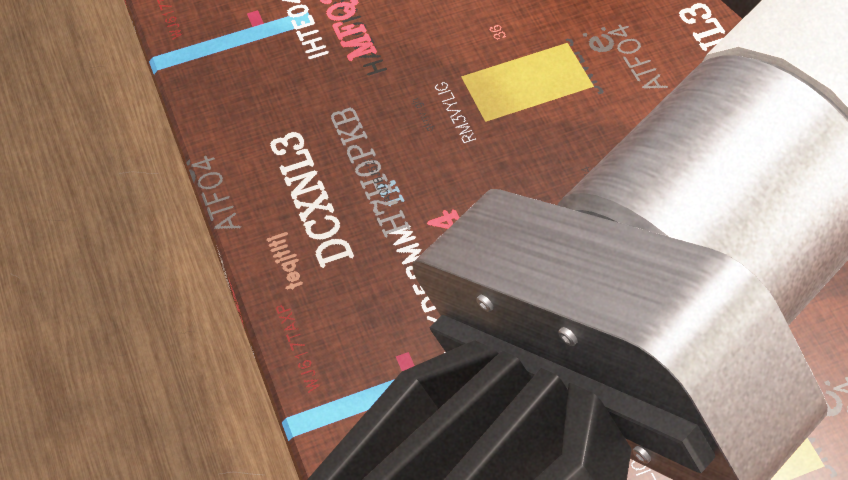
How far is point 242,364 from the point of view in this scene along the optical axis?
1.392m

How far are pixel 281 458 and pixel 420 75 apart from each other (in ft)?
2.628

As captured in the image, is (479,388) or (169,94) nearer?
(479,388)

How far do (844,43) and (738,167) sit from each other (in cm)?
4.7

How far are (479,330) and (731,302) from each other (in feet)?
0.295

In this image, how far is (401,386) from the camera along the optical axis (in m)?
0.361

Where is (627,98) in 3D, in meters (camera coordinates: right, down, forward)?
(0.086, -0.060, 0.584)

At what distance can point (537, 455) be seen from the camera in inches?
12.98

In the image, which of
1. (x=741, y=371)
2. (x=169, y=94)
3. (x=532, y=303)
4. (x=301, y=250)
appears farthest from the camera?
(x=169, y=94)

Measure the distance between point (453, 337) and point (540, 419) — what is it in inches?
2.10

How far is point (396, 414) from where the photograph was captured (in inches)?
14.06

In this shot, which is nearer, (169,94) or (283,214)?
(283,214)

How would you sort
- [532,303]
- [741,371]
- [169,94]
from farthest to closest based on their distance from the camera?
[169,94] → [532,303] → [741,371]

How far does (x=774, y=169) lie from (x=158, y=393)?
1.111 m

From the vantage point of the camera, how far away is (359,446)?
35.2 cm

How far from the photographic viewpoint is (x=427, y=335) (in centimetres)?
52.2

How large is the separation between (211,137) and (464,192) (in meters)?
0.111

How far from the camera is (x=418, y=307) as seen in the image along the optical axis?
52.9cm

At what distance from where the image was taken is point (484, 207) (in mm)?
373

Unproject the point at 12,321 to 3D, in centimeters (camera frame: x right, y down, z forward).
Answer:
(-42.8, 8.5, 142.9)

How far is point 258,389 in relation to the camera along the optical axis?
4.512 feet

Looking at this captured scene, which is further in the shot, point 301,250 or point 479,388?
point 301,250

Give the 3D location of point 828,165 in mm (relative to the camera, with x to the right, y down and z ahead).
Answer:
(100, -18, 340)
